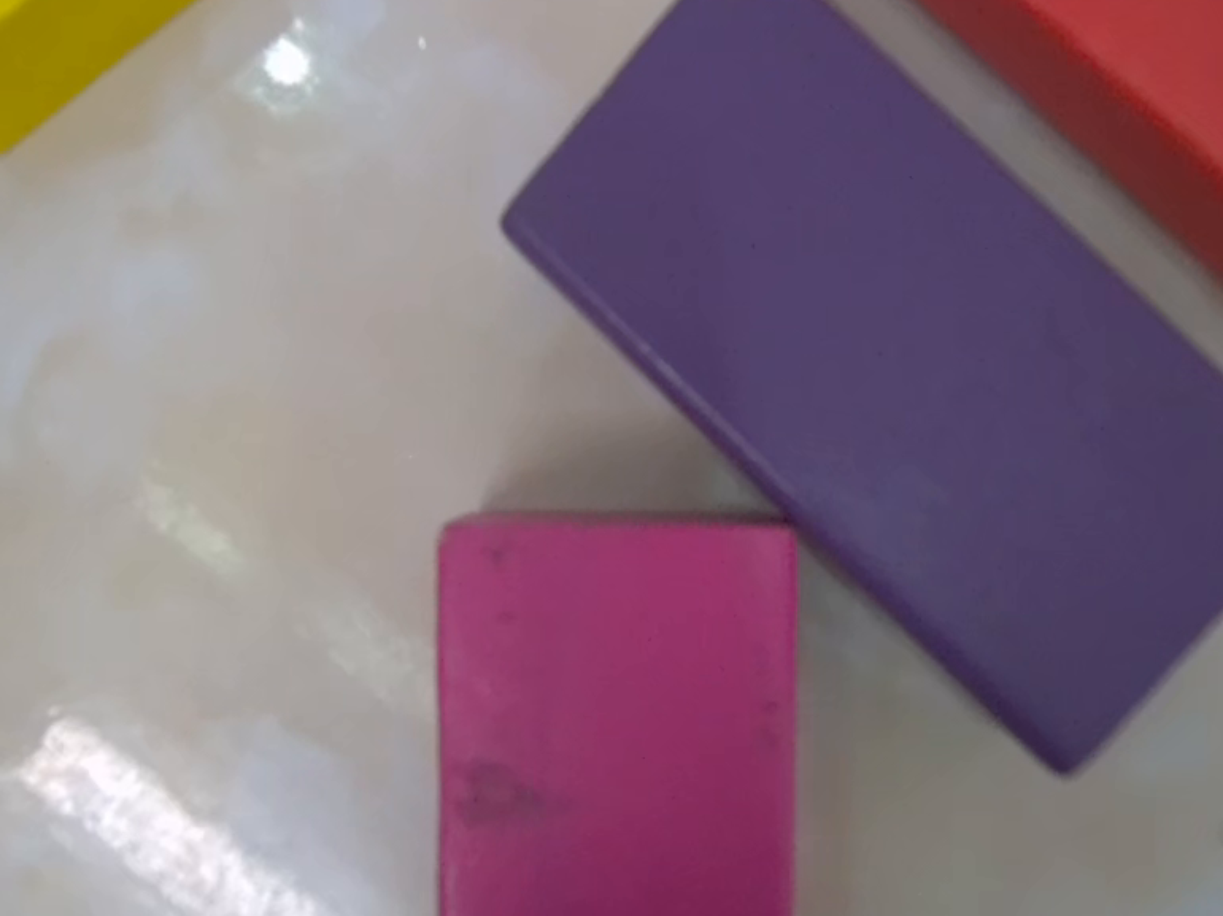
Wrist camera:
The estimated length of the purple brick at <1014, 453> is 2in.
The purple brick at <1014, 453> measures 1in across.
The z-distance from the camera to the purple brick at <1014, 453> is 3in.
